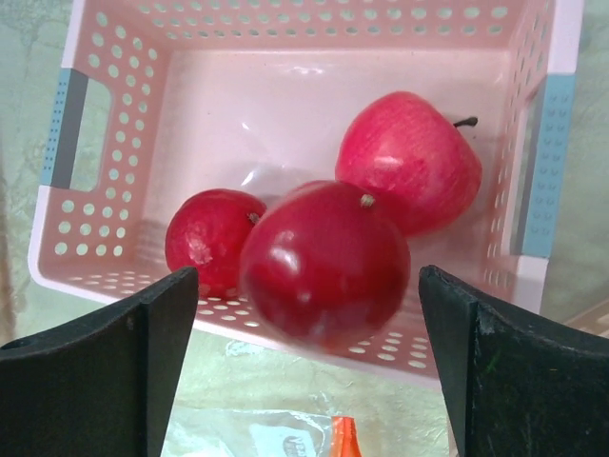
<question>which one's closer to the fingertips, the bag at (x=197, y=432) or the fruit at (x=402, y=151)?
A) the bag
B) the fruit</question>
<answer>B) the fruit</answer>
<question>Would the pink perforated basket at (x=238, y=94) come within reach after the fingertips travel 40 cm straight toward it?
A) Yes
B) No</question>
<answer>A) Yes</answer>
